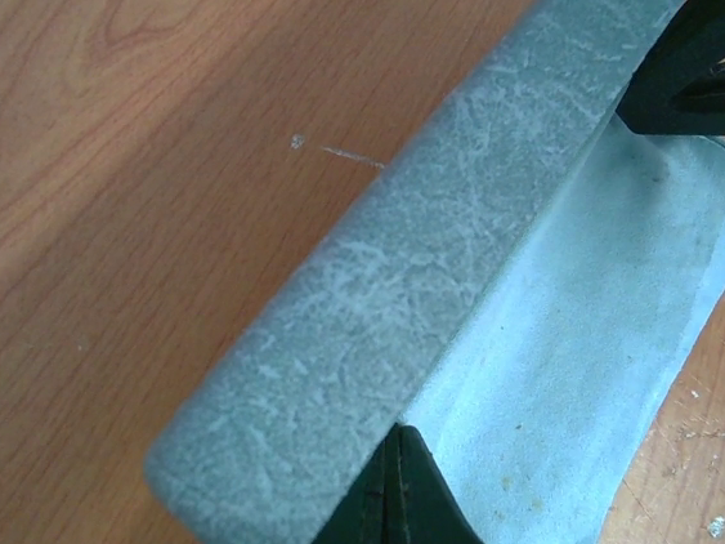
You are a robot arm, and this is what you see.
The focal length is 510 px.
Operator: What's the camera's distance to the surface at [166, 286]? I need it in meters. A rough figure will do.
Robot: Close to 0.13 m.
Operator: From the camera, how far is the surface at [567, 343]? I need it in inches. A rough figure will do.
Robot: Its depth is about 5 in.
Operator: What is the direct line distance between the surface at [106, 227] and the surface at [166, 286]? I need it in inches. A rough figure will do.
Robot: Estimated: 1 in.
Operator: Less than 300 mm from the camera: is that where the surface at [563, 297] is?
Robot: Yes.
